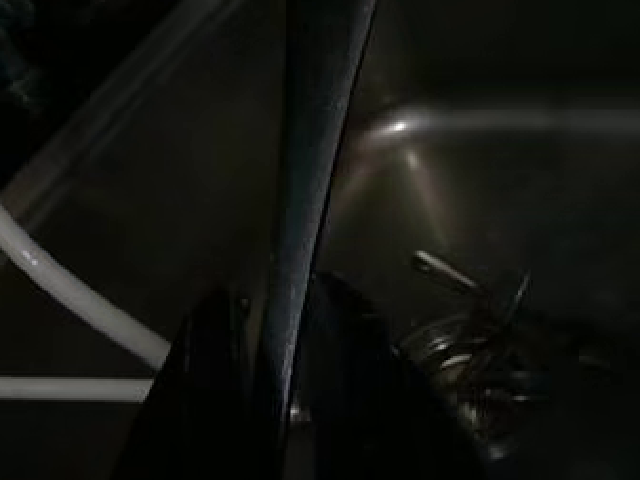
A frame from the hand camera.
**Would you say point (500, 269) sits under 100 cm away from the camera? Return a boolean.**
True

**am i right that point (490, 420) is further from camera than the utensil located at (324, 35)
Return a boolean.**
True

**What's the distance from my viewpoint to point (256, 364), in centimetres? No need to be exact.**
10 cm, roughly.

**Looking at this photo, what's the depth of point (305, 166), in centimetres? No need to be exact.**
Somewhere near 11 cm.

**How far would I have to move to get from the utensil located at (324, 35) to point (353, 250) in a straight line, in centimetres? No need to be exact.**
Around 50 cm.

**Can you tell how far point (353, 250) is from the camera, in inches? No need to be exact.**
24 in, roughly.

